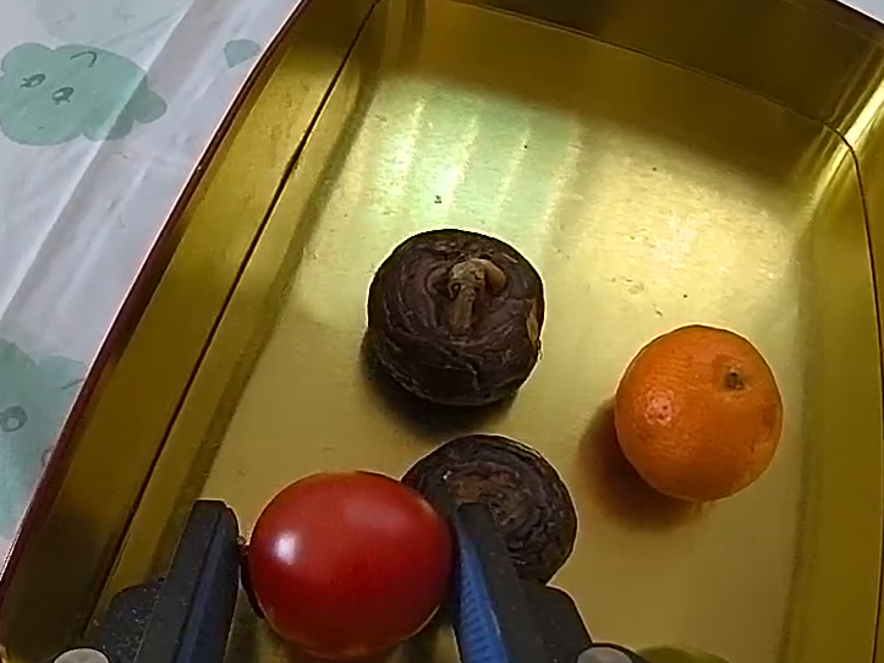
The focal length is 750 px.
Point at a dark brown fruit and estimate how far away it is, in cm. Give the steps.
Position in the image: (478, 469)
Endpoints: (442, 445), (572, 547)
Apparent span = √((572 - 442)² + (547 - 445)²) = 165 px
Actual span ≈ 3.2 cm
Depth = focal length · actual span / apparent span = 750 · 3.2 / 165 = 14.5 cm
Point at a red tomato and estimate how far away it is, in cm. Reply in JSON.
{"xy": [349, 562], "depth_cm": 10.9}
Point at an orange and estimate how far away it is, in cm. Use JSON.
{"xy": [696, 407], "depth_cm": 13.9}
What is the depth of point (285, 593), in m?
0.111
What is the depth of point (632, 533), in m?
0.154
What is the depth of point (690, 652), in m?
0.140
